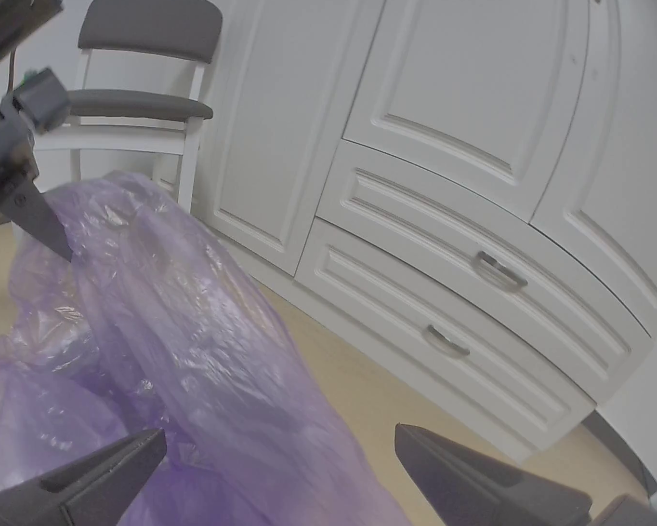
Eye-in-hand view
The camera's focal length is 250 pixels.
Input: What's the z-distance of point <354, 422> from the camera? Give it in centimeters. Tell me briefly.
Output: Point <354, 422> sits 43.7 centimeters from the camera.
Input: Is point <347, 253> at a shallower depth than point <489, 304>?
Output: nope
Input: In terms of distance to the camera, which is greater: point <449, 191> or point <309, 98>? Tell me briefly.
Output: Of point <449, 191> and point <309, 98>, the one with the larger depth is point <309, 98>.
Input: Distance of point <406, 381> from camera < 97 centimeters?
Output: yep
Input: Point <354, 422> is how far from point <406, 381>? Give it in centimeters. Tell me briefly.
Output: Between point <406, 381> and point <354, 422>, the distance is 21.1 centimeters.
